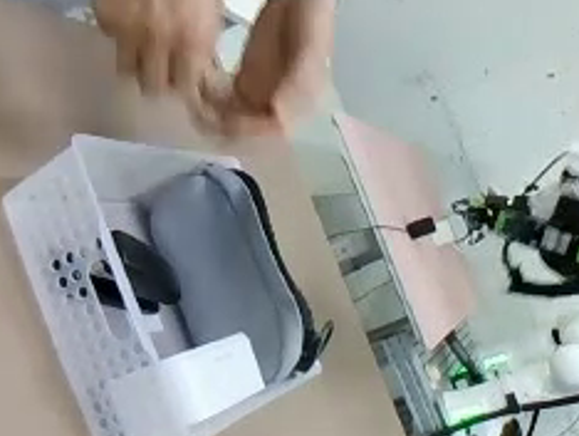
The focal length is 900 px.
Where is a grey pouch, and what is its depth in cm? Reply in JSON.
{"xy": [211, 234], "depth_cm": 73.3}
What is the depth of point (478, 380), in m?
2.336
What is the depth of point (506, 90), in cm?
324.5
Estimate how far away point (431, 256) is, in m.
2.391
